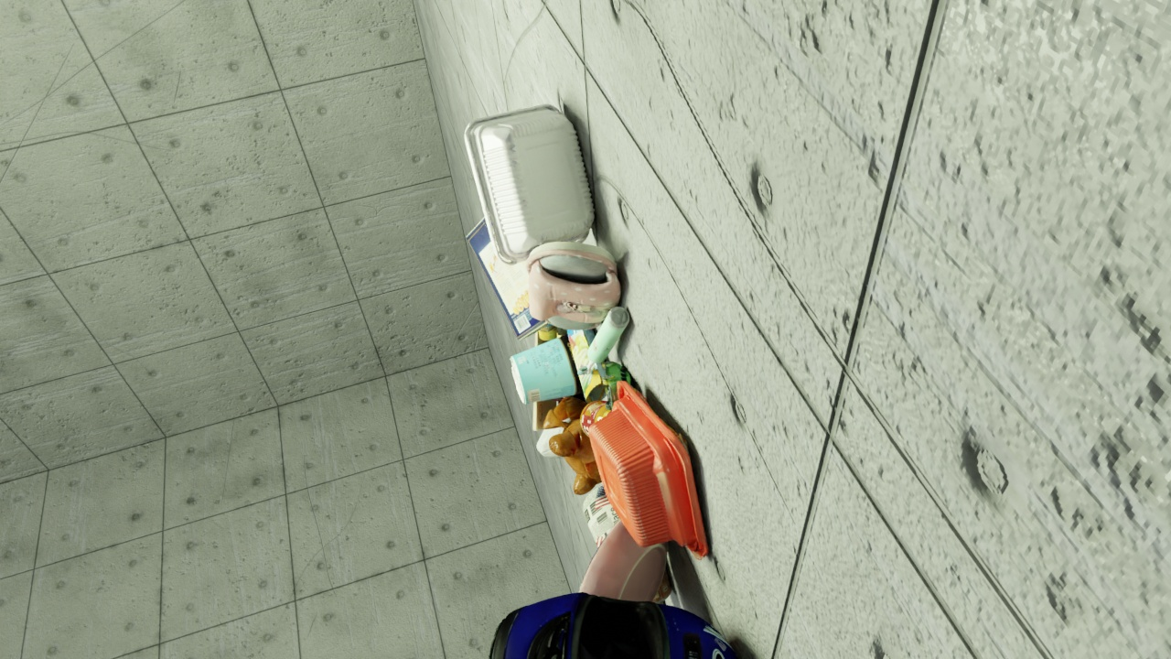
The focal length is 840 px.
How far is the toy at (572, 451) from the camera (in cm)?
135.1
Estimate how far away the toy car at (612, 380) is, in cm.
106.1
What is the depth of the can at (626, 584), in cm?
117.6
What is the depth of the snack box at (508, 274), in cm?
121.7
